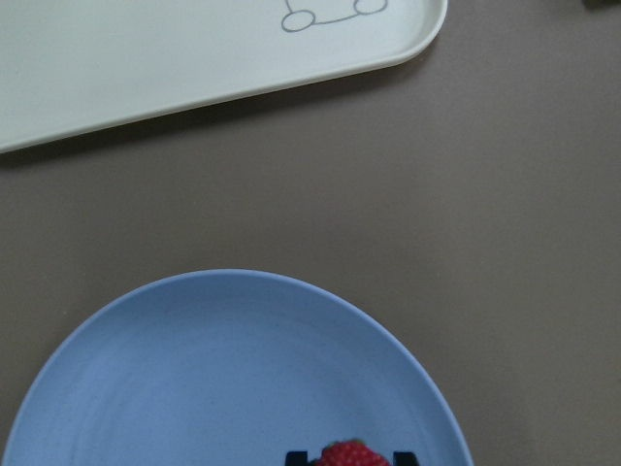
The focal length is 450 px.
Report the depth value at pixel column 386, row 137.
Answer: It's 24.1 cm away.
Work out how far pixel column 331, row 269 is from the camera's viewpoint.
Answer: Depth: 23.7 cm.
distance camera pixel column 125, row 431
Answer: Roughly 23.4 cm.
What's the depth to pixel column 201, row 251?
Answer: Somewhere near 24.6 cm.
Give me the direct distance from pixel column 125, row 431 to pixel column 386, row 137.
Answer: Estimated: 20.8 cm.
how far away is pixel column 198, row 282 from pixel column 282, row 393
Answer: About 7.2 cm, straight-line.
